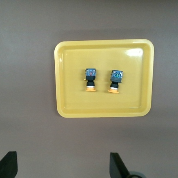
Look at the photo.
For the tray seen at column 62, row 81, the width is 13.0 inches.
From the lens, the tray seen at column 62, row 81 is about 22.3 inches away.
